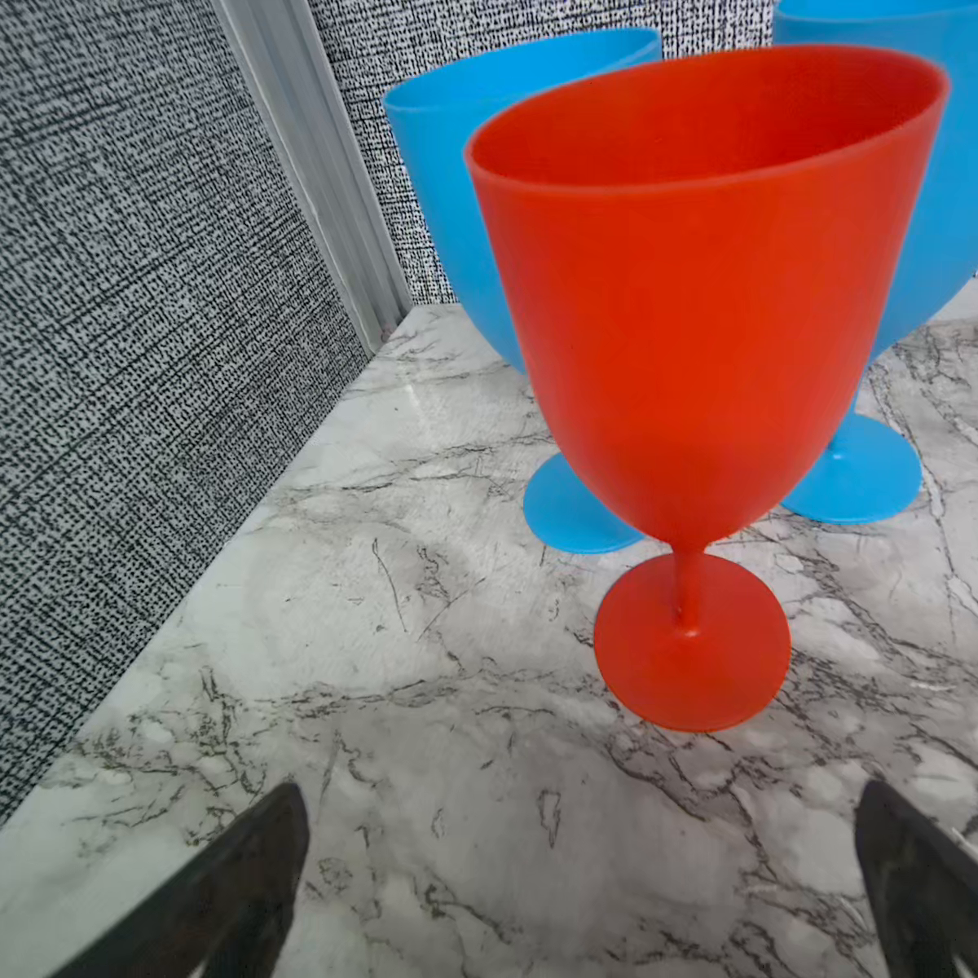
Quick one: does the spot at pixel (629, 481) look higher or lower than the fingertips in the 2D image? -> higher
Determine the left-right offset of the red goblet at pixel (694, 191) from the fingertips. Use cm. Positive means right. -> +1.7
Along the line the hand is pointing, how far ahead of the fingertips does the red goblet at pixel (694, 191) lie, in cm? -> 2.0
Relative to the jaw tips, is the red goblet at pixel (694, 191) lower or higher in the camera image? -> higher
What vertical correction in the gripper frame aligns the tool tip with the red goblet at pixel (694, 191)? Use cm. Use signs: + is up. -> +8.9
